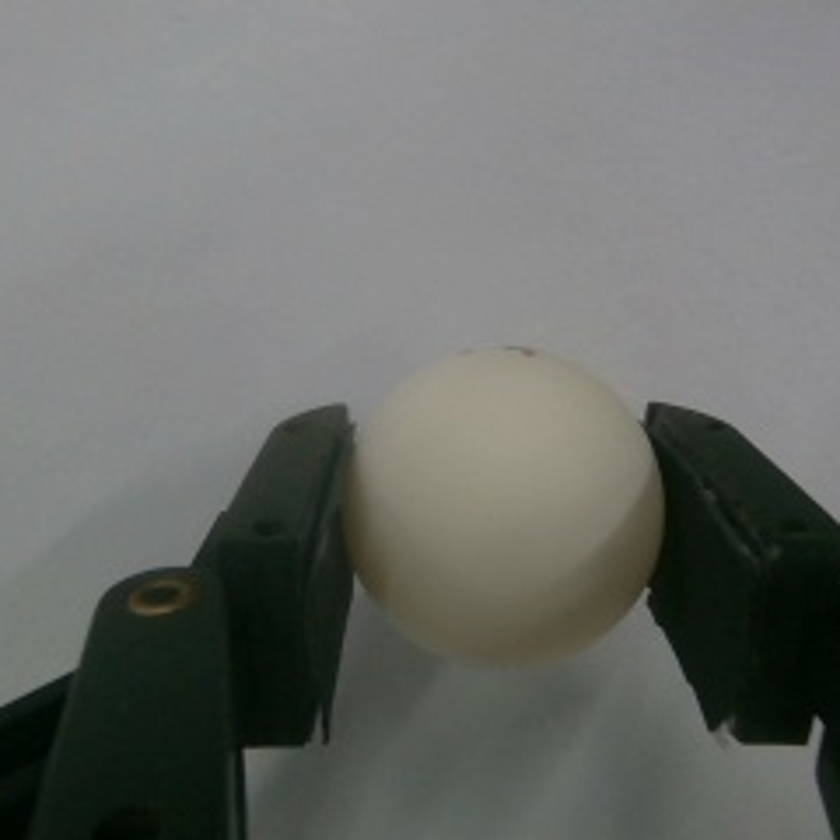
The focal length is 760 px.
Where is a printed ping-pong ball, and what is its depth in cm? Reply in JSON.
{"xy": [502, 477], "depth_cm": 6.7}
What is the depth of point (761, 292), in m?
0.181
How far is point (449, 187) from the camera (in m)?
0.183
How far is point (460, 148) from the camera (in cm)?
19.2
